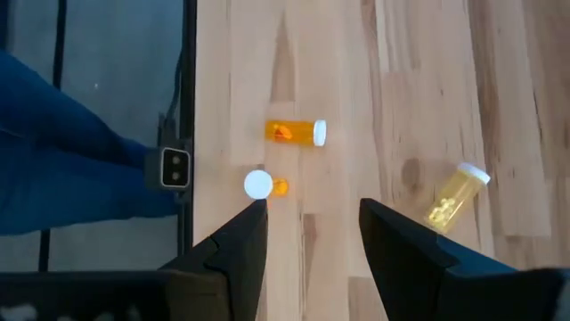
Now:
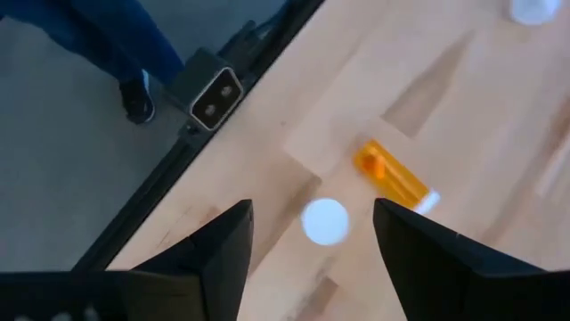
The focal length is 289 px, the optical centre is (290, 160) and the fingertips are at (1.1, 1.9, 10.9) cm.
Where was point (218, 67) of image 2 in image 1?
[160, 151]
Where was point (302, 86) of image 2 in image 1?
[217, 122]
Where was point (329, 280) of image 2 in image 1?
[307, 214]
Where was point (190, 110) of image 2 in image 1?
[162, 184]
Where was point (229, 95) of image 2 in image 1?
[180, 161]
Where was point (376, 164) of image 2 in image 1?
[283, 132]
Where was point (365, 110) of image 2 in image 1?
[258, 106]
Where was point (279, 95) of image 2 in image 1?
[209, 137]
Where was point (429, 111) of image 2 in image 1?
[292, 77]
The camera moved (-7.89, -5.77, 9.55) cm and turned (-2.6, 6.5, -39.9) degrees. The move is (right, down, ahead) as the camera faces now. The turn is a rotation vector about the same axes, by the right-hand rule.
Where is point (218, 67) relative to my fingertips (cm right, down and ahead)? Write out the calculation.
Same point in image 1: (160, 151)
Lens distortion: small
With the camera's turn undone = (160, 151) rotated by (2.6, -6.5, 39.9) degrees = (163, 40)
Parallax in x = 163 - 218 = -55 px
Pixels from centre = 163 - 290 = -127 px
Depth = (focal length * move right - pixels from centre * move ahead) / parallax = (289 * (-7.89) - (-127) * 9.55) / (-55) = (-2280.21 - (-1212.85)) / (-55) = -1067.36 / (-55) = 19.4 cm
Right of the camera = (x - centre x) * depth / focal length = (218 - 290) * 19.4 / 289 = -4.8 cm
Down from the camera = (y - centre y) * depth / focal length = (67 - 160) * 19.4 / 289 = -6.2 cm
From the fingertips = (right, down, depth) - fingertips = (-4.8, -6.2, 19.4) - (1.1, 1.9, 10.9) = (-5.9, -8.1, 8.5) cm
Between the fingers? no
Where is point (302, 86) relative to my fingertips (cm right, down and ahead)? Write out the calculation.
Same point in image 1: (217, 122)
Lens distortion: small
With the camera's turn undone = (217, 122) rotated by (2.6, -6.5, 39.9) degrees = (231, 57)
Parallax in x = 231 - 302 = -71 px
Pixels from centre = 231 - 290 = -59 px
Depth = (focal length * move right - pixels from centre * move ahead) / parallax = (289 * (-7.89) - (-59) * 9.55) / (-71) = (-2280.21 - (-563.45)) / (-71) = -1716.76 / (-71) = 24.2 cm
Right of the camera = (x - centre x) * depth / focal length = (302 - 290) * 24.2 / 289 = 1.0 cm
Down from the camera = (y - centre y) * depth / focal length = (86 - 160) * 24.2 / 289 = -6.2 cm
From the fingertips = (right, down, depth) - fingertips = (1.0, -6.2, 24.2) - (1.1, 1.9, 10.9) = (-0.1, -8.1, 13.3) cm
Between the fingers? no
